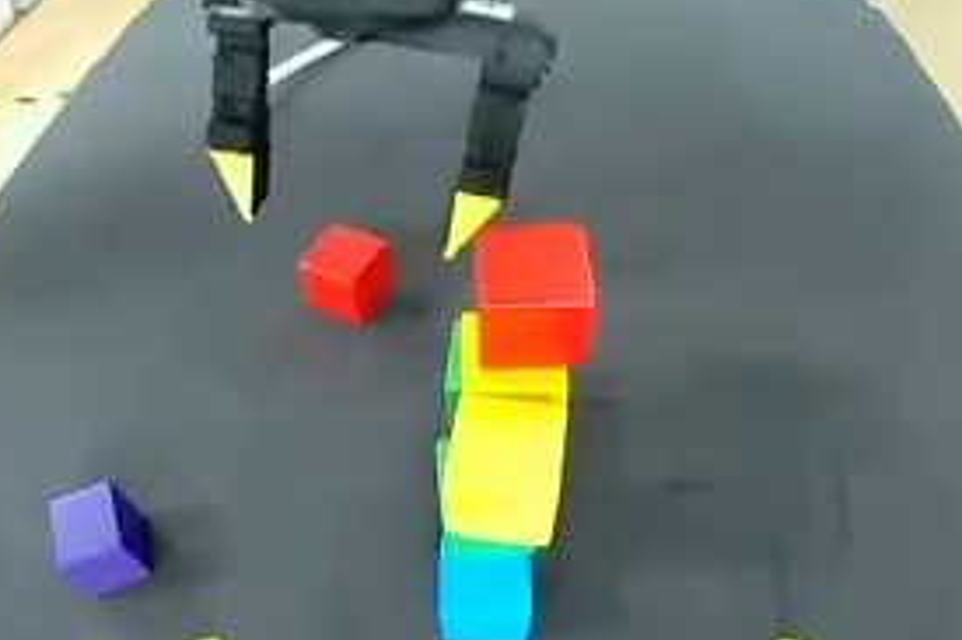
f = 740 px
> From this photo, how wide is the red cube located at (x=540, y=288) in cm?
roughly 2.9 centimetres
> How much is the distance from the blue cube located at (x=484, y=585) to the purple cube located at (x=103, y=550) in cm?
roughly 13.9 centimetres
